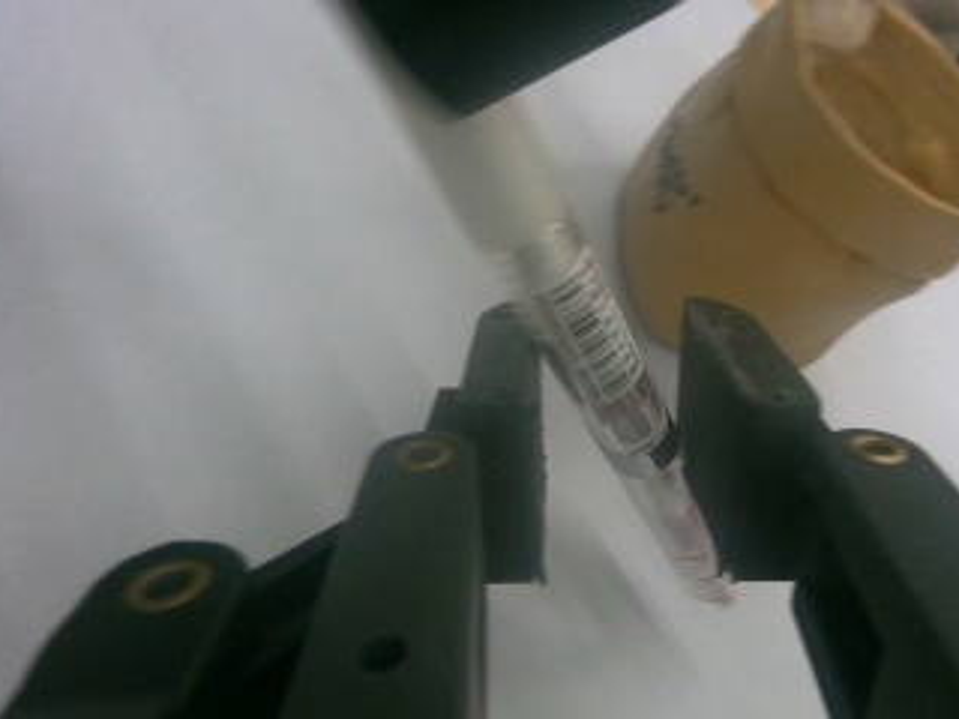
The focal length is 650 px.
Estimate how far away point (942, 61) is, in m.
0.168
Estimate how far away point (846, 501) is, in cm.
6.3
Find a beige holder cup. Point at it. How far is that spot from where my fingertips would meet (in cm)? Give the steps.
Where the fingertips would meet: pixel (616, 409), depth ≈ 11.2 cm
Beige holder cup: pixel (825, 184), depth ≈ 12.9 cm
Ahead = object depth - fingertip depth = 12.9 - 11.2 = 1.7 cm
Right of the fingertips ≈ 4.3 cm
Down from the fingertips ≈ -4.4 cm
Straight-line distance = sqrt(ahead^2 + right^2 + down^2) = sqrt(1.7^2 + 4.3^2 + (-4.4)^2) = 6.4 cm
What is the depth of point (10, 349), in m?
0.112
